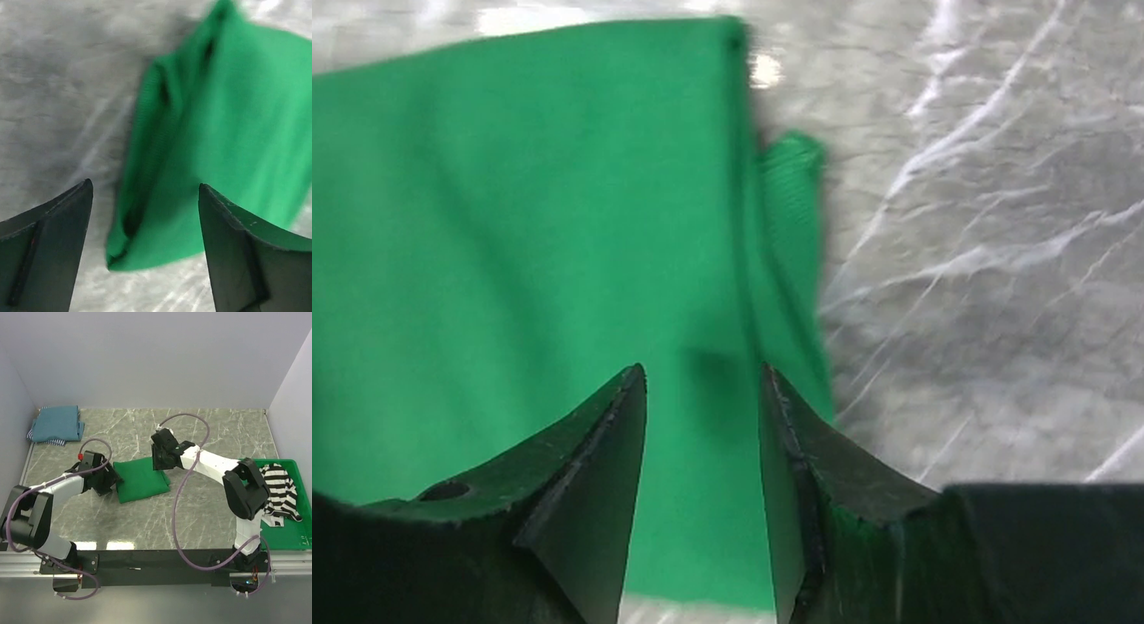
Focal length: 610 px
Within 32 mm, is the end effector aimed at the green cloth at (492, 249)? No
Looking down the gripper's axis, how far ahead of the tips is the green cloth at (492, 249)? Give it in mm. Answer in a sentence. In the pointing direction, the distance still to close between the jaws and the green cloth at (492, 249) is 49 mm.
